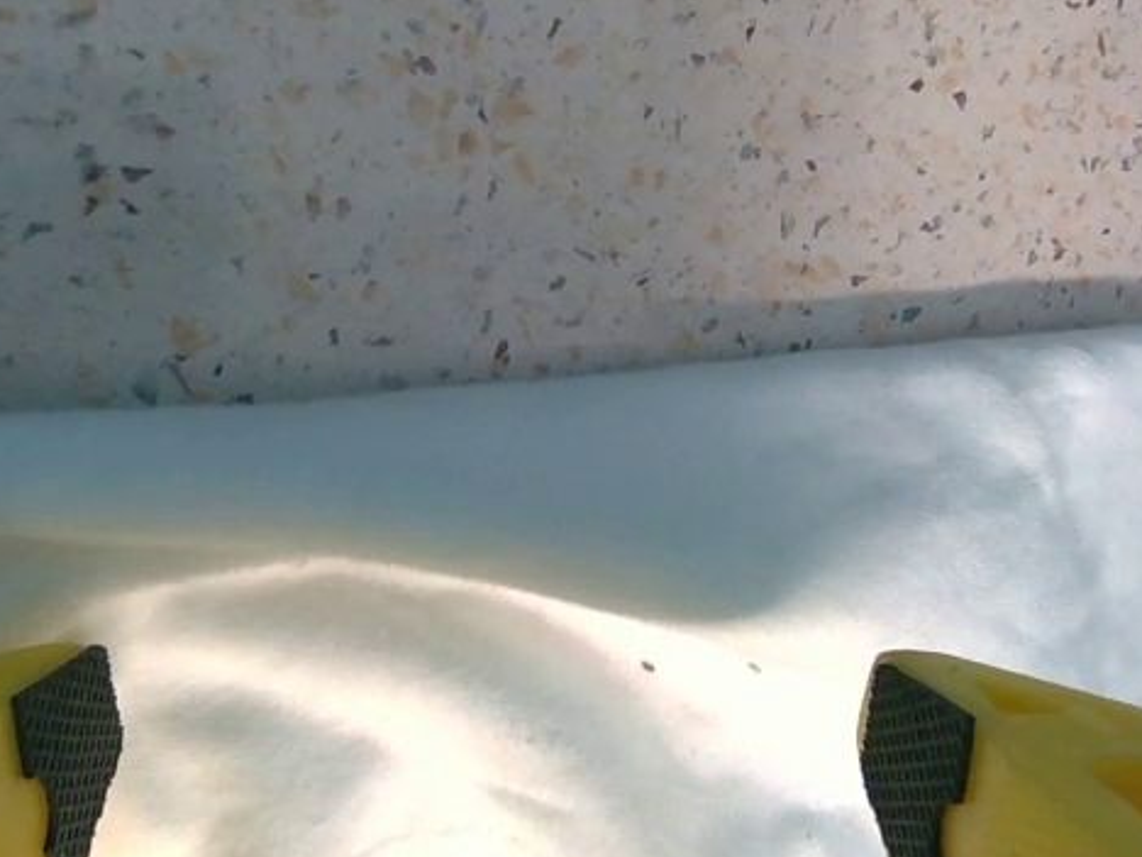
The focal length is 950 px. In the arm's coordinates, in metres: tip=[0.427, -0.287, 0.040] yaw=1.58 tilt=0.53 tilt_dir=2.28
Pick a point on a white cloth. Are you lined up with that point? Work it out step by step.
White cloth: at (499, 655)
Going straight down, the gripper lands at: (404, 608)
Error right in the image ~ 0.013 m
Error up in the image ~ -0.008 m
Image right, in the arm's axes = (cos(yaw), sin(yaw)) = (cos(1.58), sin(1.58)) = (-0.009, 1.000)
Image up, in the arm's axes = (-sin(yaw), cos(yaw)) = (-1.000, -0.009)
Move = error right * image right + error up * image up = 0.013 * (-0.009, 1.000) + (-0.008) * (-1.000, -0.009) = (0.008, 0.013) m
Goal = tip + move = (0.427, -0.287) + (0.008, 0.013) = (0.435, -0.274) m
Distance to move = sqrt(0.008**2 + 0.013**2) = 0.015 m
Lined up (within 0.02 m)? 0.015 < 0.02, so yes
